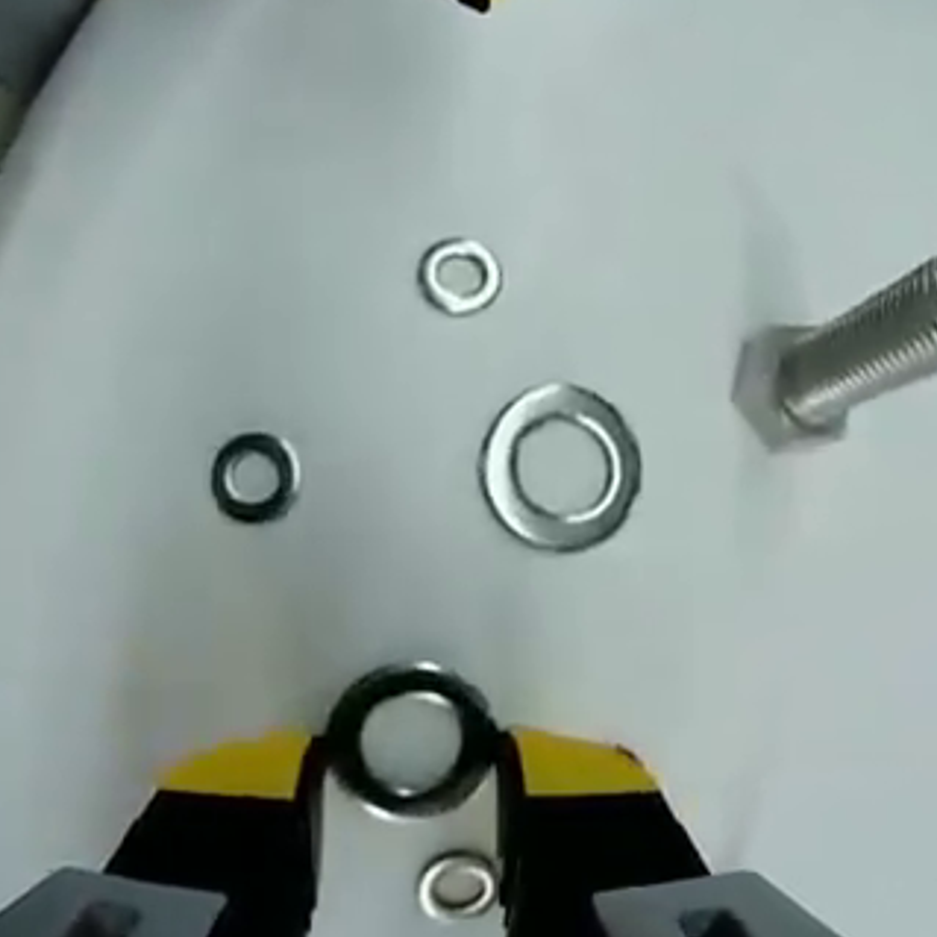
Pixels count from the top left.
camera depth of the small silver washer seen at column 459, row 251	14.3cm
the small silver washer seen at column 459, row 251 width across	1.9cm
